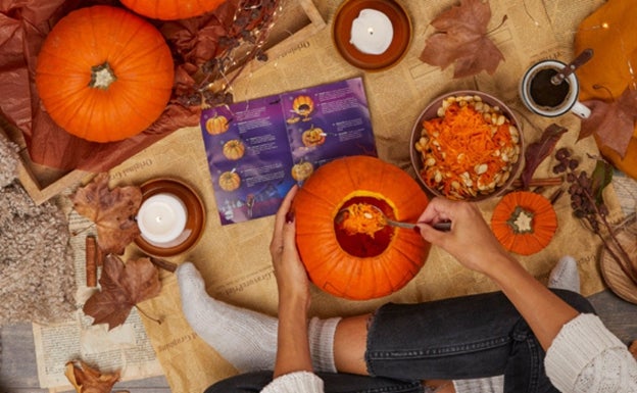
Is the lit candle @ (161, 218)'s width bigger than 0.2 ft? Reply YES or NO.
YES
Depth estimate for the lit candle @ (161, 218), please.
5.3 ft
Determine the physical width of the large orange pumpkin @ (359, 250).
0.7 ft
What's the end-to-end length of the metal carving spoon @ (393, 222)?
0.6 ft
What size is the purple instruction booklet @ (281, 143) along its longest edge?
1.0 ft
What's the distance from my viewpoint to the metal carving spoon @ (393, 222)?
4.8 ft
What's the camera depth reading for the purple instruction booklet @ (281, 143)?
5.4 ft
